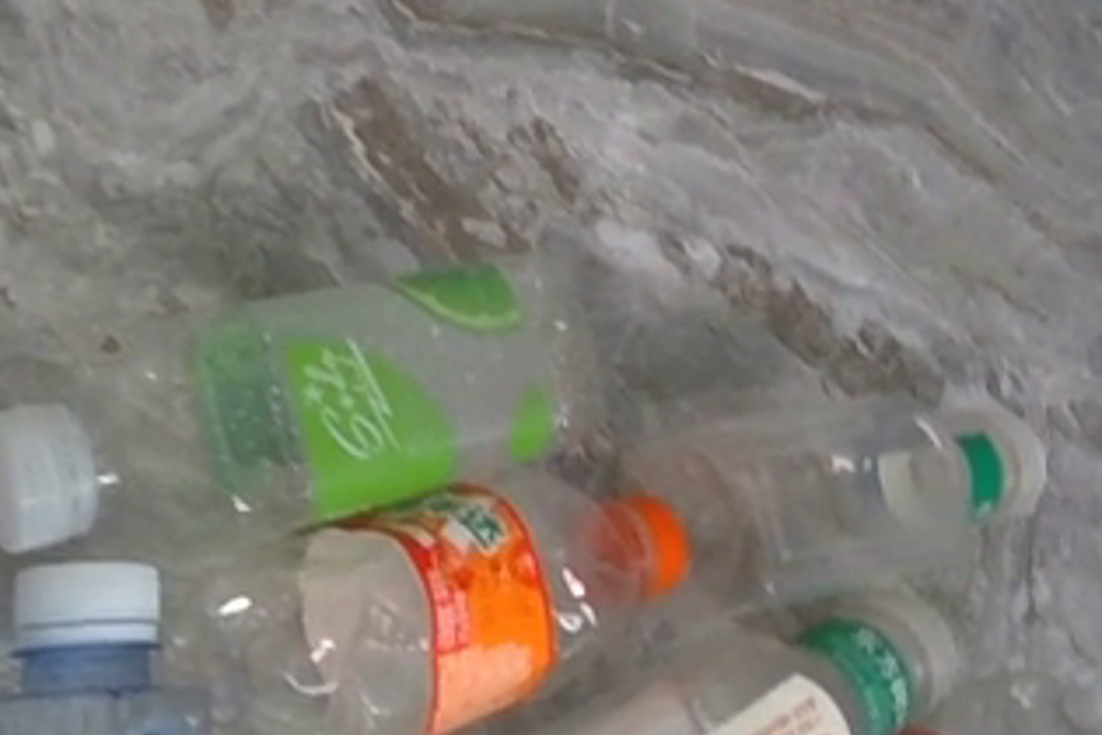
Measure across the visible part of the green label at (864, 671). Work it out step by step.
Actual span ≈ 3.6 cm
Endpoints: (835, 619), (896, 730)
Span in pixels = √((896 - 835)² + (730 - 619)²) = 127 px
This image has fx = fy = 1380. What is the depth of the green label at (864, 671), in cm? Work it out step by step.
Depth = focal length × actual span / span in pixels = 1380 × 3.6 / 127 = 39.1 cm
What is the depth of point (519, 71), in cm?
47.3
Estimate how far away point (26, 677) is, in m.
0.303
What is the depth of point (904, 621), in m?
0.436
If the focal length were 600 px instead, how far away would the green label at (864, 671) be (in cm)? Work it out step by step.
Depth = focal length × actual span / span in pixels = 600 × 3.6 / 127 = 17.0 cm
